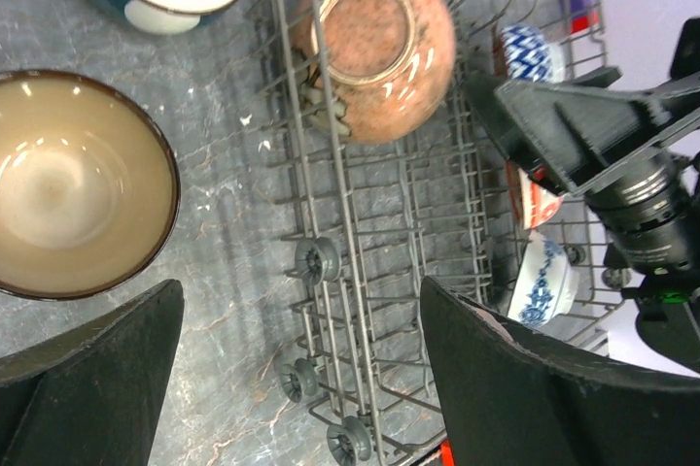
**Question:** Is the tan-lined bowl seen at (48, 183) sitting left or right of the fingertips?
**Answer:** left

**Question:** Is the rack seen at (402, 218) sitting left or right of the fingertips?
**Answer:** right

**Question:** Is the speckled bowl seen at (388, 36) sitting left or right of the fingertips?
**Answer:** right

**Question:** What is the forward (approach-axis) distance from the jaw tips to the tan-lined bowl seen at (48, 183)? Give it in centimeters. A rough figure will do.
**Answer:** 10

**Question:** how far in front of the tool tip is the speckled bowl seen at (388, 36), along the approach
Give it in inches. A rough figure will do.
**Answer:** 7

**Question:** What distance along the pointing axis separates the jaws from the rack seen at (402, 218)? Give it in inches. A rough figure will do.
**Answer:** 8

